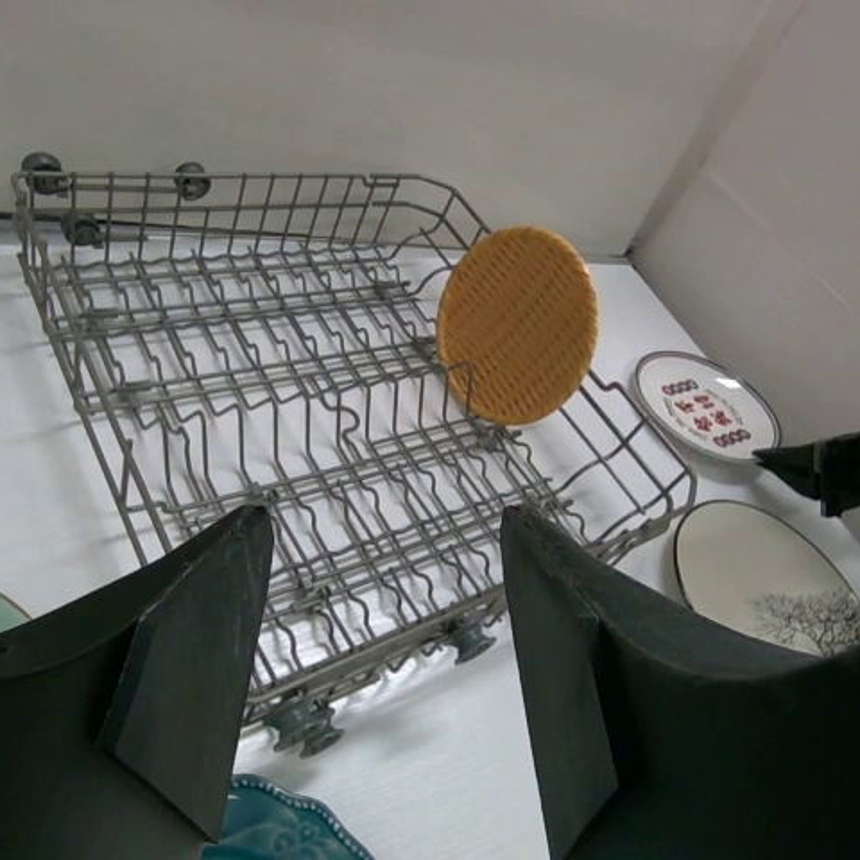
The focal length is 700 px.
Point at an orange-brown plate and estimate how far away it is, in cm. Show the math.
Location: (518, 323)
Opposite edges: (516, 226), (516, 427)
Size in the image = 427 - 226 = 201 px
Real size: about 17.8 cm
Depth = focal length * real size / size in the image = 700 * 17.8 / 201 = 62.0 cm
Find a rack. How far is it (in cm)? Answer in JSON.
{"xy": [246, 180], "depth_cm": 66.0}
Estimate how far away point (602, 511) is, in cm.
65.3
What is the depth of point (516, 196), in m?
0.86
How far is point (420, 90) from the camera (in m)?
0.69
